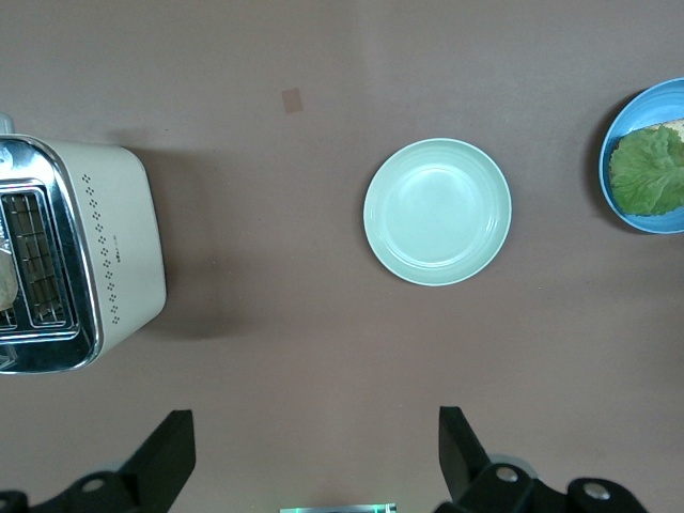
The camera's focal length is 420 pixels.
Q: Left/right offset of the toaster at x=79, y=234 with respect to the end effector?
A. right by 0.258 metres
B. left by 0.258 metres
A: B
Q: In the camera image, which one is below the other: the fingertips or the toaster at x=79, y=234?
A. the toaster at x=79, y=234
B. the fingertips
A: B
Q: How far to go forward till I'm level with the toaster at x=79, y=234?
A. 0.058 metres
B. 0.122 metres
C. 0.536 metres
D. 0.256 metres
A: D
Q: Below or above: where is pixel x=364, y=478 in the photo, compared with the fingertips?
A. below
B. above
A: A
